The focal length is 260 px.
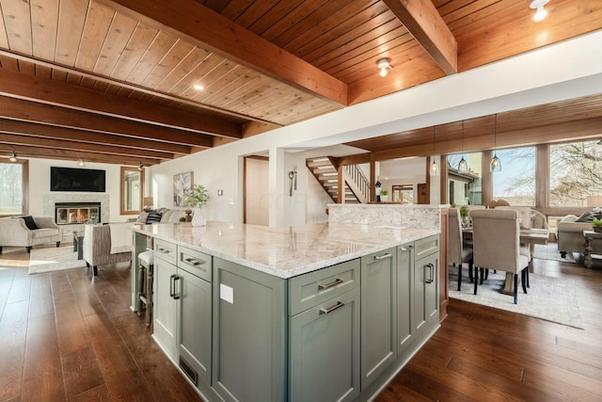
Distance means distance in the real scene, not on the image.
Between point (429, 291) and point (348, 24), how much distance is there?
2.32 m

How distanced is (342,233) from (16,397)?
242cm

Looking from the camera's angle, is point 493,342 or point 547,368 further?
point 493,342

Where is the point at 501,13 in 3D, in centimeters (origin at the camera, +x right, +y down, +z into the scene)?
(152, -142, 198)

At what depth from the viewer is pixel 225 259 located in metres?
1.40

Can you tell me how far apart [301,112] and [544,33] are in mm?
2517

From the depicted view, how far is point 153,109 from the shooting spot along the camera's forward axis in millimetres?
3867

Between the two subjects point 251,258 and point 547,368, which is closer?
point 251,258

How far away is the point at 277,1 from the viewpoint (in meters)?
1.81

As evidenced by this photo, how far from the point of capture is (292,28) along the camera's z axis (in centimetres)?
212

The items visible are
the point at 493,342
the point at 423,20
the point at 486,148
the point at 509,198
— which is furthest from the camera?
the point at 509,198

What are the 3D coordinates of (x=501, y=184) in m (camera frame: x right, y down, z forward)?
(5.48, -0.46, 7.13)

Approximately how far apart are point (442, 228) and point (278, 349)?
6.91 ft

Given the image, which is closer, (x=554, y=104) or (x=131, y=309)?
(x=131, y=309)

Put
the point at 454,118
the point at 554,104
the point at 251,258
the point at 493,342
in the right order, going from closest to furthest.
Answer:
the point at 251,258 < the point at 493,342 < the point at 454,118 < the point at 554,104

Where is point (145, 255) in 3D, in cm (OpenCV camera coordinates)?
(-152, 53, 255)

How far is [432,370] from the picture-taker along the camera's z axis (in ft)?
6.26

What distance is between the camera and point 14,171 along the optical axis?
7246 millimetres

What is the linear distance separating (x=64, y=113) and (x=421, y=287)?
17.3ft

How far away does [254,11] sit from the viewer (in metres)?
1.92

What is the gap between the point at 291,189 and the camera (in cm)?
480

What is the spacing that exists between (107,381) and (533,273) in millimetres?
5630

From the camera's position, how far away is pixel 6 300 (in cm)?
311
